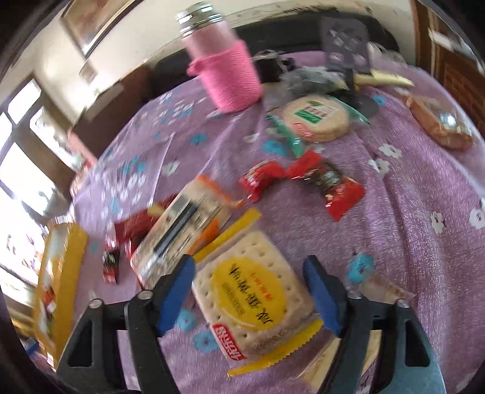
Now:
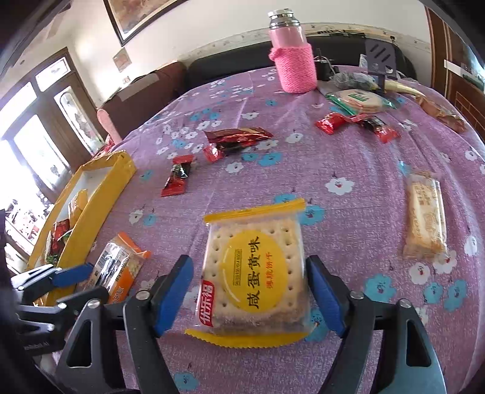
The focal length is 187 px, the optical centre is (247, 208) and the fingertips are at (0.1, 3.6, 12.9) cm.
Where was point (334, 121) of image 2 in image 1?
[261, 178]
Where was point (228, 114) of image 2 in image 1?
[151, 166]
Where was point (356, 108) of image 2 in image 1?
[303, 140]
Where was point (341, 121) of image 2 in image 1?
[271, 178]
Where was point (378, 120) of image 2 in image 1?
[331, 174]
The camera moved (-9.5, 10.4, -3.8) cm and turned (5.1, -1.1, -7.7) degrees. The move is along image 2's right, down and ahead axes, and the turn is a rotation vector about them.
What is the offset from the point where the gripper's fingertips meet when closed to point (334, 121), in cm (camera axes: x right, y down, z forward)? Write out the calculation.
Same point in image 1: (261, 178)
Lens distortion: too large to triangulate
Depth by eye ≈ 20.1 cm
Right of the camera ≈ 11.0 cm
Down from the camera ≈ -11.1 cm
Offset = (right, down, depth) - fingertips = (11.0, -11.1, 20.1) - (0.1, 3.6, 12.9) = (10.9, -14.7, 7.2) cm
Is that point where the fingertips would close? no
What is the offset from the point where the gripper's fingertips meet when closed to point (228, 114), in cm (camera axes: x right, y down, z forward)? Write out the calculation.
Same point in image 1: (151, 166)
Lens distortion: too large to triangulate
Depth by eye ≈ 29.4 cm
Right of the camera ≈ -3.4 cm
Down from the camera ≈ -16.2 cm
Offset = (right, down, depth) - fingertips = (-3.4, -16.2, 29.4) - (0.1, 3.6, 12.9) = (-3.5, -19.8, 16.5) cm
Is that point where the fingertips would close? no
